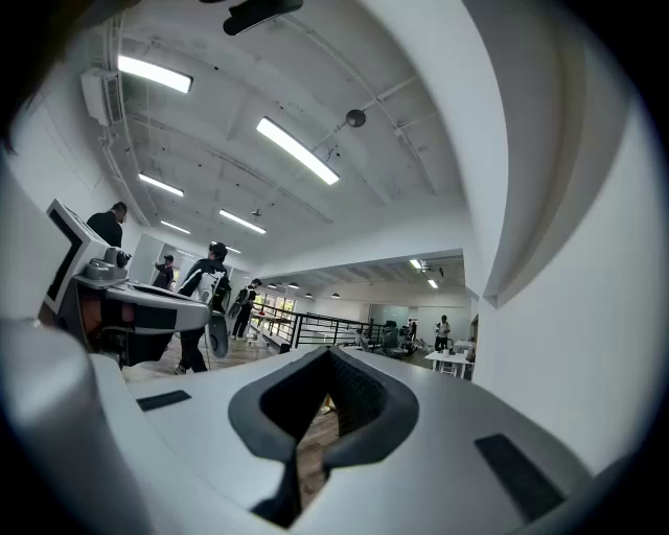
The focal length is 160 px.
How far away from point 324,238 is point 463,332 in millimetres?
6309

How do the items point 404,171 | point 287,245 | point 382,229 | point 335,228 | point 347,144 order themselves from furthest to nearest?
point 287,245 → point 335,228 → point 382,229 → point 404,171 → point 347,144

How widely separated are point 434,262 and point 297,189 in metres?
3.78

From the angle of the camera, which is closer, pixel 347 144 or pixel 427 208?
pixel 347 144

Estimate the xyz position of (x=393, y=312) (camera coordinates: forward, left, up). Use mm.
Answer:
(6191, -2588, -1749)

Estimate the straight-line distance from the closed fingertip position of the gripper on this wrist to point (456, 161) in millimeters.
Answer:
2389

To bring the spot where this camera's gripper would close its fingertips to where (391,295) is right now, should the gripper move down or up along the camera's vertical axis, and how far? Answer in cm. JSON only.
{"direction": "down", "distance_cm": 97.3}

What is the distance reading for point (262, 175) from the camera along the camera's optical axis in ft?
8.93

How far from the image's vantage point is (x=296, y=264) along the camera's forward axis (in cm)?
455.3

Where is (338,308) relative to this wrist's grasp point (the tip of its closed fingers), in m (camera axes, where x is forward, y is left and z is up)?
(5.914, -0.277, -1.420)

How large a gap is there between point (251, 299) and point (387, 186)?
4.00 meters

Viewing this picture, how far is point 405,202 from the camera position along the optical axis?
2.49 meters

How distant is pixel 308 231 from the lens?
15.094ft

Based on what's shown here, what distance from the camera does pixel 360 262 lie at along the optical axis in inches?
112.87

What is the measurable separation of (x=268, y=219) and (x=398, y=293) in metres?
5.70

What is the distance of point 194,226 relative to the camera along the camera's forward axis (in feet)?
18.52

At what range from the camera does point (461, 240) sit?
1.69 metres

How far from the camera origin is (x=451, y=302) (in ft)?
17.00

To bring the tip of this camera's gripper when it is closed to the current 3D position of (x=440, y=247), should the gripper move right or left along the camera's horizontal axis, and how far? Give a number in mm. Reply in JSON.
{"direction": "right", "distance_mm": 1489}

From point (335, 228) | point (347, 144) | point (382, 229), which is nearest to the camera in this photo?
point (347, 144)

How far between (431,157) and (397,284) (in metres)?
5.51

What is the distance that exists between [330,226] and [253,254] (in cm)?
467.3

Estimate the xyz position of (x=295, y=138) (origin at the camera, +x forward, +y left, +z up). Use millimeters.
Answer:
(1434, 399, 1477)

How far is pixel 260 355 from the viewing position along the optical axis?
2866mm

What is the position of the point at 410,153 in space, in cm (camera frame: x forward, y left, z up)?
(175.3, -109.4, 163.3)

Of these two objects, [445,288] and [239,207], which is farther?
[445,288]

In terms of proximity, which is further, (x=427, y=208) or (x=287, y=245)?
(x=287, y=245)
